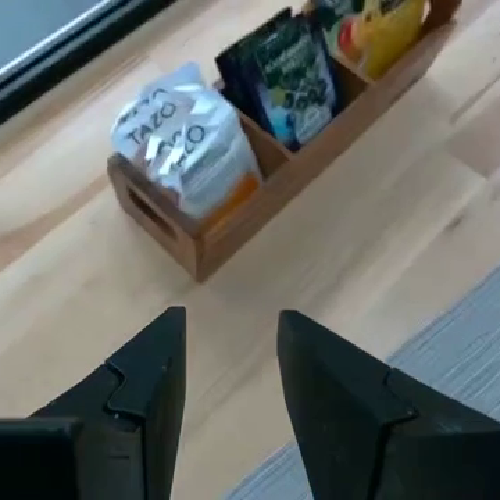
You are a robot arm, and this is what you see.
TCP approach offset of the wooden box at pixel (225,225):
6 in
